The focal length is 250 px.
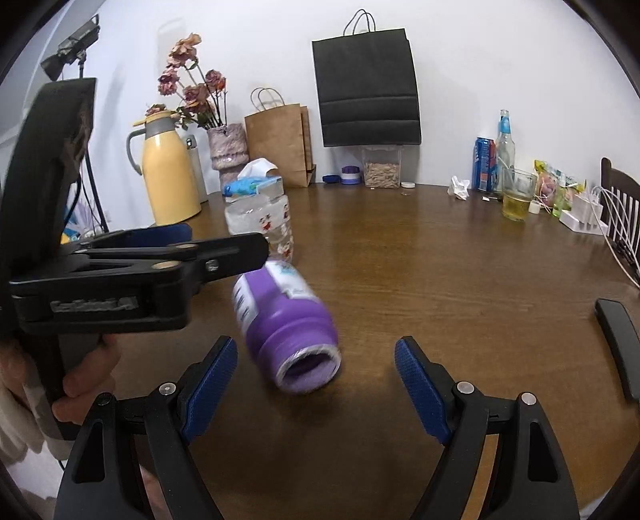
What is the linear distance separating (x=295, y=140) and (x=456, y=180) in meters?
0.46

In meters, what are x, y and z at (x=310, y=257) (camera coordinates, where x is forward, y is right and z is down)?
(0.326, -0.008, -0.019)

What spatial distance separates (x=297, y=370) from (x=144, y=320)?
10.4 cm

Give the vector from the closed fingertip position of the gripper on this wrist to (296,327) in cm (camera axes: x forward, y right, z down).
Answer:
(1.3, -1.3, -0.4)

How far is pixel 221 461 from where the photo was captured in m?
0.11

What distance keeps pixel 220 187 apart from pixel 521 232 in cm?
93.3

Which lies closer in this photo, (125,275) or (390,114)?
(125,275)

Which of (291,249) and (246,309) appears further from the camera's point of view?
(291,249)

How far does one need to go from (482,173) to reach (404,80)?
33.7cm

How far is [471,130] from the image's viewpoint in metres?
0.52

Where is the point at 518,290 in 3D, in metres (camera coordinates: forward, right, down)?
(0.215, 0.237, 0.022)

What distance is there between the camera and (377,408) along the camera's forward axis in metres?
0.14

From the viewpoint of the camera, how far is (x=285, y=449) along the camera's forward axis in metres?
0.12

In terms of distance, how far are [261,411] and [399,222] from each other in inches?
14.34

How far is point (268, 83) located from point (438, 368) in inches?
33.77

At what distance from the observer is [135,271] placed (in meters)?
0.06

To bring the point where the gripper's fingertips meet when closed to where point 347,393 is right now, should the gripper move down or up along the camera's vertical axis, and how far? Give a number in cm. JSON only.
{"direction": "down", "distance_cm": 4.8}

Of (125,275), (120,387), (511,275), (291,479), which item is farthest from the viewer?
(511,275)

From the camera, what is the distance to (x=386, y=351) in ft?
0.60

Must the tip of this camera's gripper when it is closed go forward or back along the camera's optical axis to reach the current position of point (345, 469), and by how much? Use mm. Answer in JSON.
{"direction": "back", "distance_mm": 22}

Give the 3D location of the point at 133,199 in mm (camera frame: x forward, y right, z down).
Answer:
(1069, -1043, -410)

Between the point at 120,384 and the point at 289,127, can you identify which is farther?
the point at 289,127

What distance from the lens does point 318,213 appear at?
47.9 centimetres

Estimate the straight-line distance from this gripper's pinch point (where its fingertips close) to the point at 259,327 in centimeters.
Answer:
3.9

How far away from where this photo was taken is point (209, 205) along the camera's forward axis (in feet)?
2.21

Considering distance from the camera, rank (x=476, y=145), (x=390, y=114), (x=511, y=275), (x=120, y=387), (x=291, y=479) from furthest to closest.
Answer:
(x=476, y=145) > (x=390, y=114) > (x=511, y=275) > (x=120, y=387) > (x=291, y=479)

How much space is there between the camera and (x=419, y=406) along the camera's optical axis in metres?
0.08
